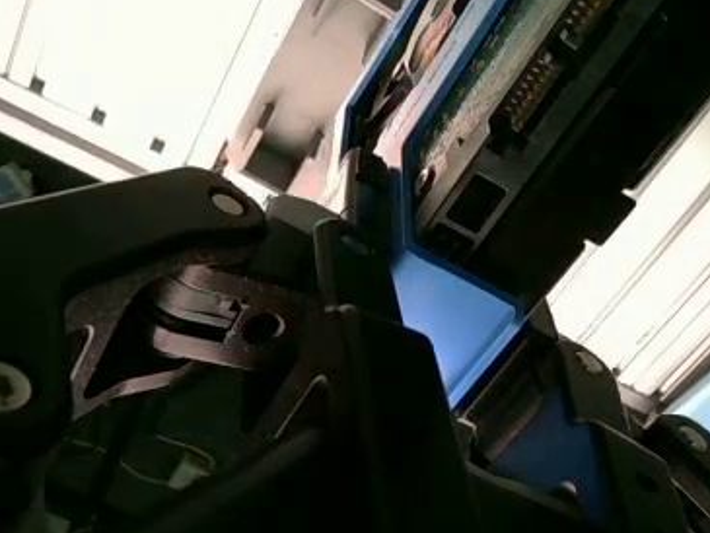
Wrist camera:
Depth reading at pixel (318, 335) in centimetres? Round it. Approximately 10 cm.
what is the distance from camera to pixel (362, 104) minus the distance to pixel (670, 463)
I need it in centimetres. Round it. Approximately 10 cm.
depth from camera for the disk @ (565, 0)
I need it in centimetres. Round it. Approximately 12 cm.
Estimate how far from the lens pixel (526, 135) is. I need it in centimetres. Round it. Approximately 13 cm.
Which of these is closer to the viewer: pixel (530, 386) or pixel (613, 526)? Pixel (613, 526).
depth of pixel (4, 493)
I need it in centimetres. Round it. Approximately 7 cm.
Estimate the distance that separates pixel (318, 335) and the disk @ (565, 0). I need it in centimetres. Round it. Approximately 6 cm.
